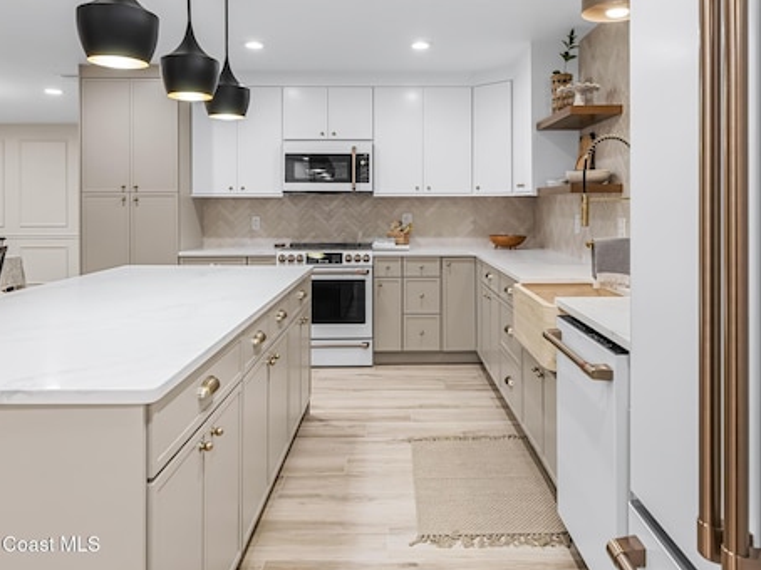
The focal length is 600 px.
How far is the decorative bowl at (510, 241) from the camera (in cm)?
502.0
